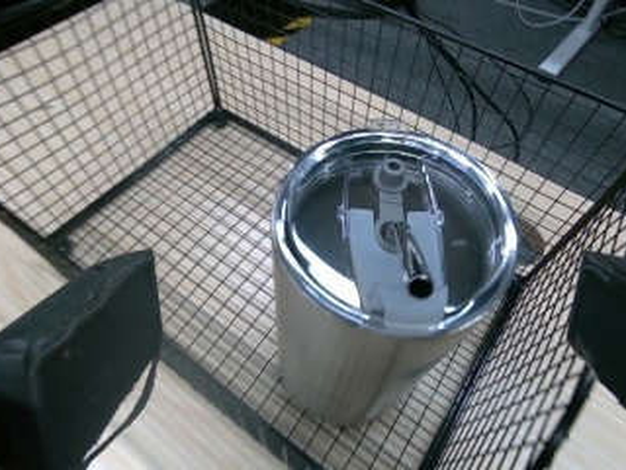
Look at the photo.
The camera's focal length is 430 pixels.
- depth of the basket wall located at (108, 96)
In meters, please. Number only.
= 0.435
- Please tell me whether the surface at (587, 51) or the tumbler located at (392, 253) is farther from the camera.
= surface at (587, 51)
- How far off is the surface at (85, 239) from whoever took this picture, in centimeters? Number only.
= 34.4
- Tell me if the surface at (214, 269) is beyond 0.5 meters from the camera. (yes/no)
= no
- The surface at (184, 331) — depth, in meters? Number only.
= 0.303
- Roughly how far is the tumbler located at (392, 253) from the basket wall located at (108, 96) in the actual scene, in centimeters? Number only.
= 40.3
